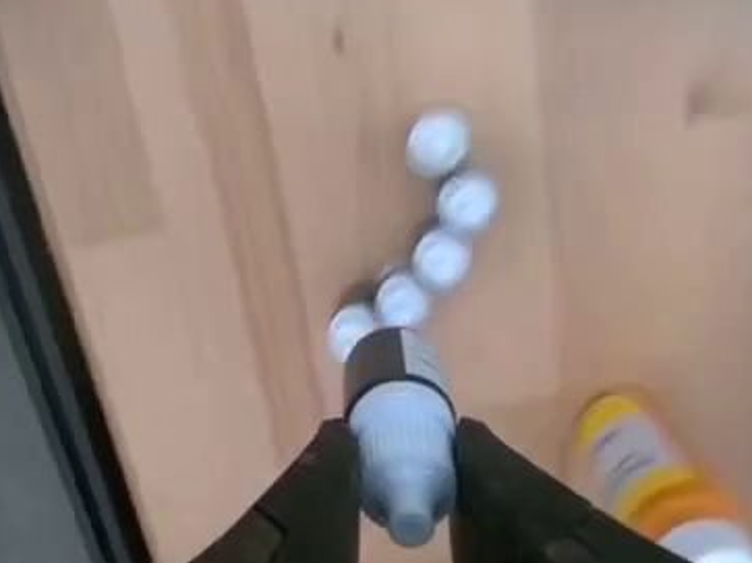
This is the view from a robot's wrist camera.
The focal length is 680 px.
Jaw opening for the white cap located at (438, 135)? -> 1.9 cm
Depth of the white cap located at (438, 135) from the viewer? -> 19.9 cm
